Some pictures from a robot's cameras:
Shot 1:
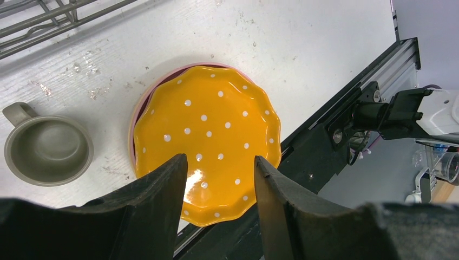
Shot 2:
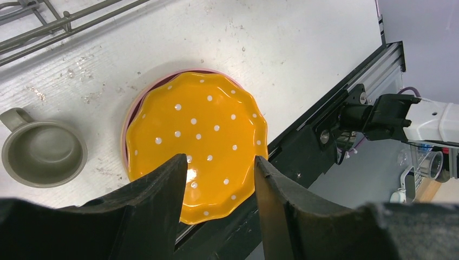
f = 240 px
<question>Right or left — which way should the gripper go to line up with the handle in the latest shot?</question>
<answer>left</answer>
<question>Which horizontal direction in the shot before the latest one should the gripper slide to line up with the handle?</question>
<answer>left</answer>
